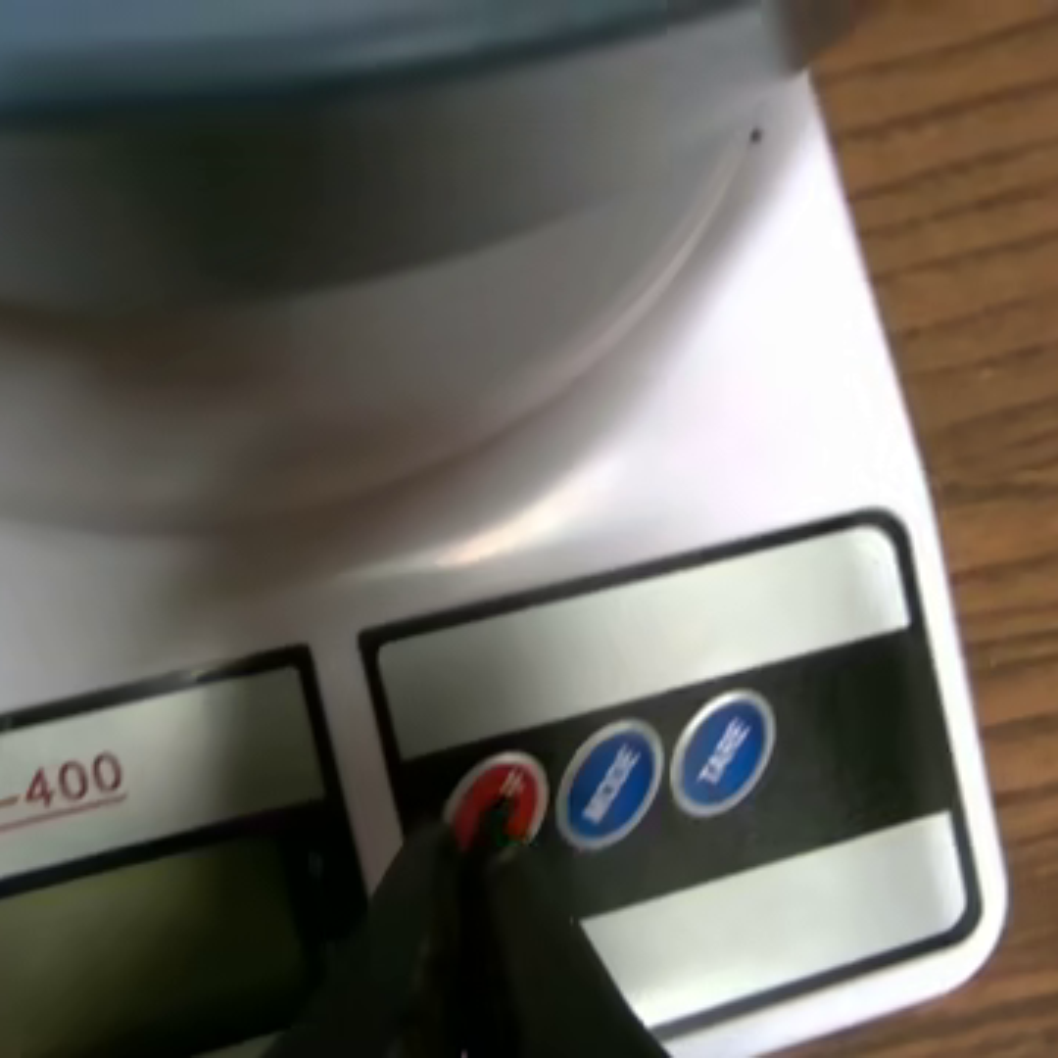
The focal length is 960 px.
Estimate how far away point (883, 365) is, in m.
0.120
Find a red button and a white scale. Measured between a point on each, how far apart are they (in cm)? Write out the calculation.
Red button: at (509, 777), depth ≈ 11.0 cm
White scale: at (24, 759), depth ≈ 10.2 cm
Offset in the image plane ≈ 5.2 cm
Depth offset = 11.0 − 10.2 = 0.8 cm
Distance = √(offset in the image plane² + depth offset²) = √(5.2² + 0.8²) = 5.3 cm
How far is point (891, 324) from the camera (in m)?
0.144
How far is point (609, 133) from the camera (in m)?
0.111
